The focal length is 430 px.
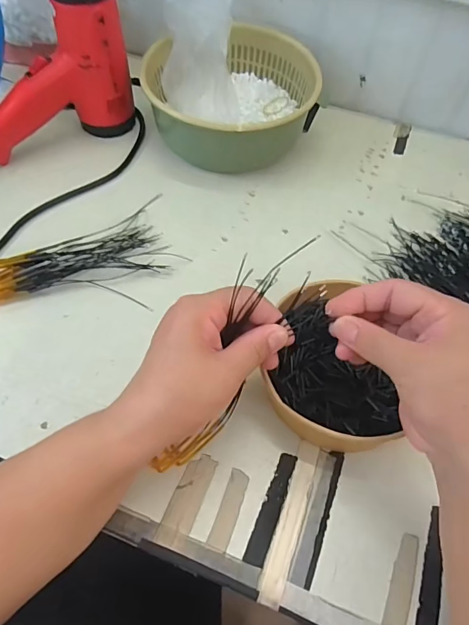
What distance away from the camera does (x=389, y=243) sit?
46.5 cm

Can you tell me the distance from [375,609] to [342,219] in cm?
36.5

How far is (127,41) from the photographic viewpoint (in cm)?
64.3

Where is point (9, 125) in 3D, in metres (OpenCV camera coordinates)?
(-0.253, -0.210, 0.483)

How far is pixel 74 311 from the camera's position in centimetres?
40.6

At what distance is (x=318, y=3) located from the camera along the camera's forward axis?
532mm

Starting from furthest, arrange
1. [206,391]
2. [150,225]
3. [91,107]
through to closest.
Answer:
1. [91,107]
2. [150,225]
3. [206,391]

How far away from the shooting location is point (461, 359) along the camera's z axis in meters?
0.242

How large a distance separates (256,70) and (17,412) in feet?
1.678

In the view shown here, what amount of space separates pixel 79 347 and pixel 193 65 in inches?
12.06

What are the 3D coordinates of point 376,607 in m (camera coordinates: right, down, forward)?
(0.095, 0.198, 0.289)

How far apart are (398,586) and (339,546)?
0.045 meters

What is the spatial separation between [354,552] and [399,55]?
1.825ft

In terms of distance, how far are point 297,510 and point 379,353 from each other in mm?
140

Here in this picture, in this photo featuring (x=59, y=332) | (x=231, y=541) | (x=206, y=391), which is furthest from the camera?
(x=59, y=332)

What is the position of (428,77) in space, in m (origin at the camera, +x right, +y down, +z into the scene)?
(0.245, -0.298, 0.543)

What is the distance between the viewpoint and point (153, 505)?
0.315 meters

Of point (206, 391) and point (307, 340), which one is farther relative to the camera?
point (307, 340)

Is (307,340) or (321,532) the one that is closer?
(321,532)

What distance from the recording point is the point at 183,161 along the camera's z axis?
52.7 centimetres

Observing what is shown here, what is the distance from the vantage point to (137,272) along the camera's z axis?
0.425m

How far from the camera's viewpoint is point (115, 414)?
26.3 centimetres

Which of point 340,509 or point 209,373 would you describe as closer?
point 209,373
